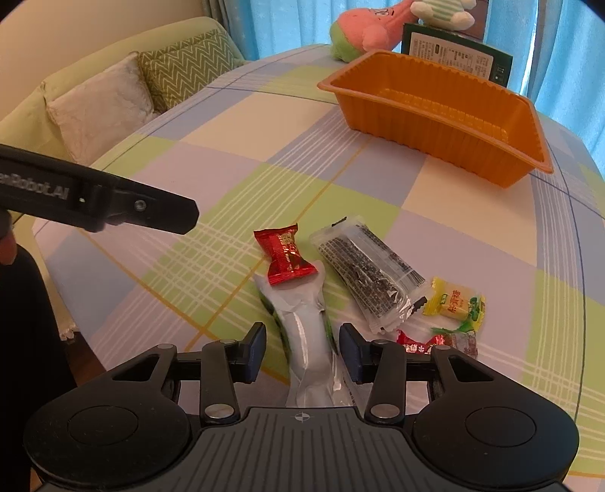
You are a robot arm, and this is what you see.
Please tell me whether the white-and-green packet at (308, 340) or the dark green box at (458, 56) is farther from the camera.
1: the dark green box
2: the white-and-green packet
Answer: 1
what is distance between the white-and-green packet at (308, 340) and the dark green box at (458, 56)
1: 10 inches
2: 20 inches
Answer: 2
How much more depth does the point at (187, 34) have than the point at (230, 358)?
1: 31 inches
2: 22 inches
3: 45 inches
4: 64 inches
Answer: 1
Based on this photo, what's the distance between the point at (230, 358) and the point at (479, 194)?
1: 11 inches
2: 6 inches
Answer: 1
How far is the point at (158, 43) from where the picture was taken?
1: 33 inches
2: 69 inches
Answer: 1
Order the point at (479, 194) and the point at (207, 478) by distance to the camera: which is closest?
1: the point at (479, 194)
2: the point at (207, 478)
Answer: 2
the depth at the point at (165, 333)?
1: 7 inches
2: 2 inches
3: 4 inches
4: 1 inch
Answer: 1
